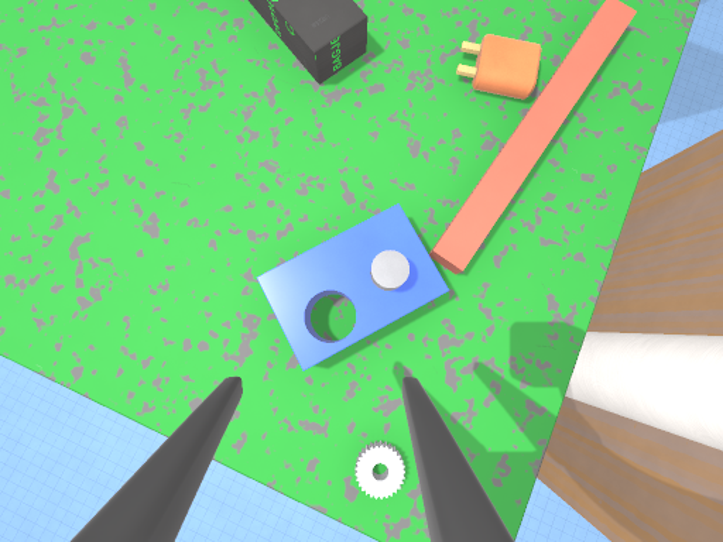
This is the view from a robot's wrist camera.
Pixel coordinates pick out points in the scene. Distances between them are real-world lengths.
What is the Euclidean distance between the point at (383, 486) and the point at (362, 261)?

155 millimetres

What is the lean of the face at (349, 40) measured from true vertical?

0°

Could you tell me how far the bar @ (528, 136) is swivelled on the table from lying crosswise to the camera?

55°

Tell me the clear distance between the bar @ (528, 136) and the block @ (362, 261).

8 millimetres

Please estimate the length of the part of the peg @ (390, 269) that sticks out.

18 millimetres

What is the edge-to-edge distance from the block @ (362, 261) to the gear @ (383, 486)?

69 millimetres

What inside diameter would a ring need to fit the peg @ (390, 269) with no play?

25 millimetres

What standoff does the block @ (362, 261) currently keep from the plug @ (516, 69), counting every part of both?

129 millimetres

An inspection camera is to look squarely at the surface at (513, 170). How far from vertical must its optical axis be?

0°

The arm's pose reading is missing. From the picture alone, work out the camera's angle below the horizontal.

81°

